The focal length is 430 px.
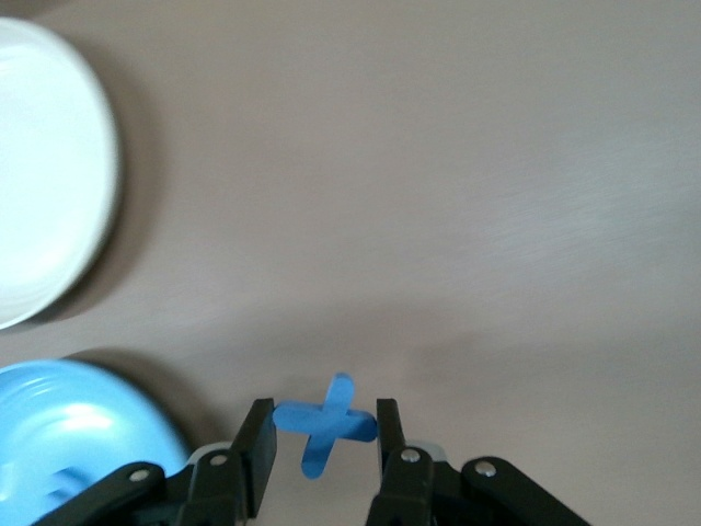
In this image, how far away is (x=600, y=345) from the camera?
0.218m

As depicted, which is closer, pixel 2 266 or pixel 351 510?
pixel 351 510

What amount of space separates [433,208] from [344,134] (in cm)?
6.7

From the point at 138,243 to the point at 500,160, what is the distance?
0.725 feet

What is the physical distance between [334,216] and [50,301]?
0.178 meters

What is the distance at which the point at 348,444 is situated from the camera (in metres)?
0.237

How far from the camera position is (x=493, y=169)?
0.230 meters

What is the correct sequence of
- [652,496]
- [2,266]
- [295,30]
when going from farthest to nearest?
[2,266], [295,30], [652,496]

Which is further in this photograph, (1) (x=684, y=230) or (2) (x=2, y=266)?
(2) (x=2, y=266)

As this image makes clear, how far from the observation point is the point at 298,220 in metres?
0.247

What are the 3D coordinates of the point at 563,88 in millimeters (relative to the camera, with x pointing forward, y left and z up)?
(226, -113, 95)

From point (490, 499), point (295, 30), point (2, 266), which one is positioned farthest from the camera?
point (2, 266)

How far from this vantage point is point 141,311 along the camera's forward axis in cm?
26.1

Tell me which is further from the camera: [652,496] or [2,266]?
[2,266]

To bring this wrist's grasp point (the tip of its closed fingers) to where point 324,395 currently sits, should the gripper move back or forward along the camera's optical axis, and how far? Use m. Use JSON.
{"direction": "forward", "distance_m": 0.077}

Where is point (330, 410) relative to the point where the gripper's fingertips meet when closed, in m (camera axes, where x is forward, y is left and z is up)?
(-0.027, -0.003, 0.013)

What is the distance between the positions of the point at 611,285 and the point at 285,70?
21.8 cm

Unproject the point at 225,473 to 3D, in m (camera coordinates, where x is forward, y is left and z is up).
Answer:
(0.108, 0.033, -0.054)

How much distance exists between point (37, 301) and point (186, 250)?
96 millimetres

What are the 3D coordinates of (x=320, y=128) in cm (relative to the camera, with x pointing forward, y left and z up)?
(24.7, 1.9, 7.9)

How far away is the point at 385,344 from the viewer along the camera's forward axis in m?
0.236

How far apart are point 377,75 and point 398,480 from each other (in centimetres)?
21.4

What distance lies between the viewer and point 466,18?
236 millimetres

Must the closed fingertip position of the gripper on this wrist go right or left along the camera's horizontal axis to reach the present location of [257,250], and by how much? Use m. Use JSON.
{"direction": "left", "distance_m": 0.045}

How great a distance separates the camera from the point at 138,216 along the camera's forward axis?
0.264 meters

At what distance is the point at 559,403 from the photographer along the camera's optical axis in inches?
8.67

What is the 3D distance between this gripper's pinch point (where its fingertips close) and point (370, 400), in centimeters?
7.7
